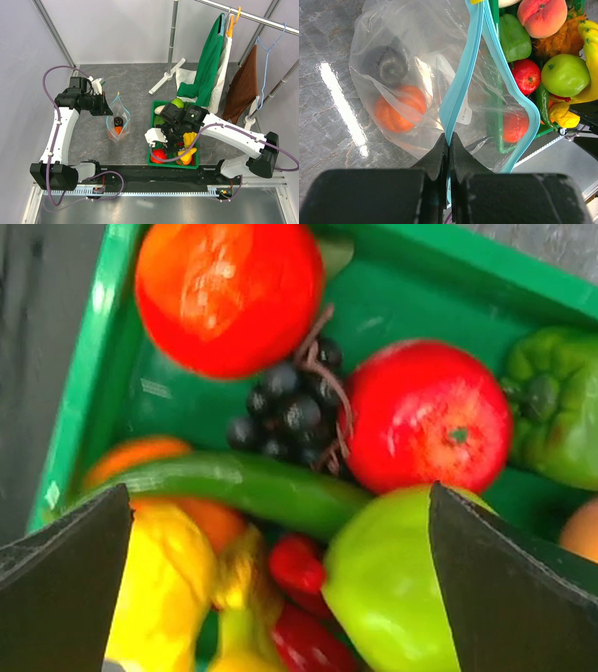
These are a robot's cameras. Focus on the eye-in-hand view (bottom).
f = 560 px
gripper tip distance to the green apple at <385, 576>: 5.8 cm.
